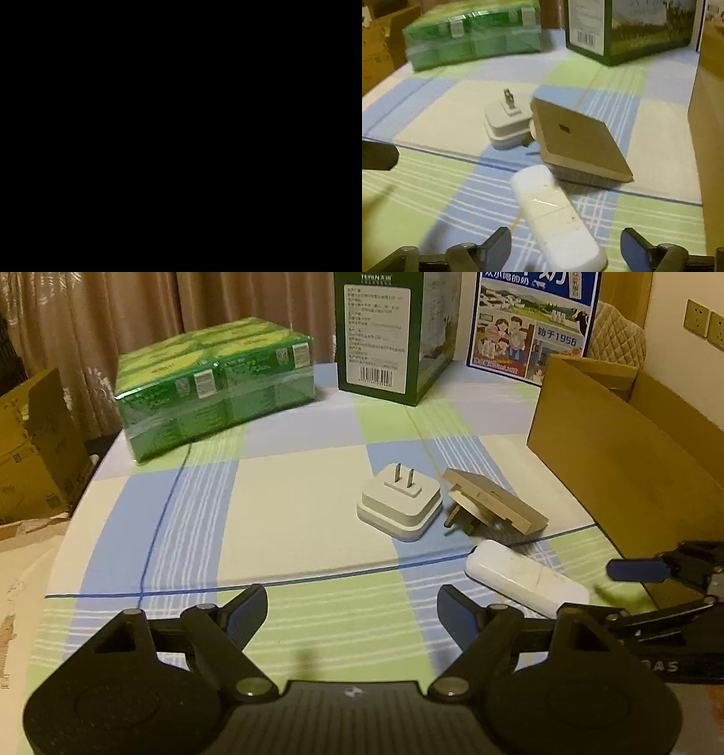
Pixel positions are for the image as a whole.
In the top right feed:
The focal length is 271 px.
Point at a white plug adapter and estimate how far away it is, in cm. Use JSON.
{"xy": [507, 126], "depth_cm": 27.0}
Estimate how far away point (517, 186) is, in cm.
22.7
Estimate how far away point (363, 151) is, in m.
0.136
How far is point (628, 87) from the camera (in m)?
0.371
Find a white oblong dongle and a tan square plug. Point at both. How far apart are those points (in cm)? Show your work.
White oblong dongle: at (557, 223), depth ≈ 19.7 cm
Tan square plug: at (579, 144), depth ≈ 23.3 cm
Offset across the image ≈ 6.4 cm
Depth offset = 23.3 - 19.7 = 3.6 cm
Total distance = sqrt(offset across the image^2 + depth offset^2) = sqrt(6.4^2 + 3.6^2) = 7.3 cm
